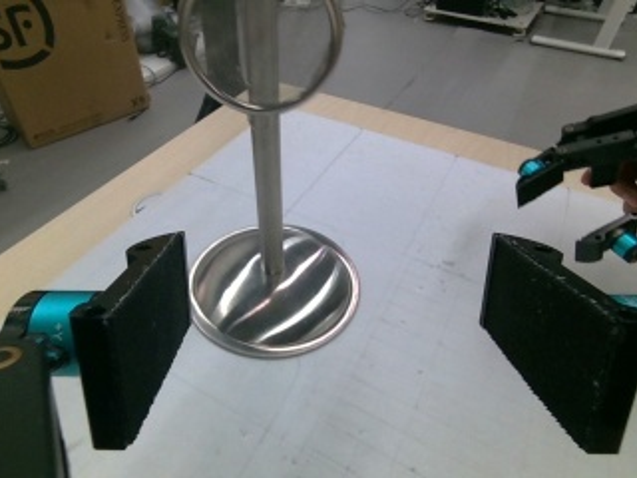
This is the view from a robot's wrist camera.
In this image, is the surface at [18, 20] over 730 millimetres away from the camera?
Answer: yes
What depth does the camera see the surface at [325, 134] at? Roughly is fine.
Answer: about 56 centimetres
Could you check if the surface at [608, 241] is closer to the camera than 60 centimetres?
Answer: yes
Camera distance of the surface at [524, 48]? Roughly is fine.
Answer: about 267 centimetres
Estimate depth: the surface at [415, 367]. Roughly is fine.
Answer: about 32 centimetres
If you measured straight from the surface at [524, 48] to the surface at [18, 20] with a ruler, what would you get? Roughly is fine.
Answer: about 262 centimetres
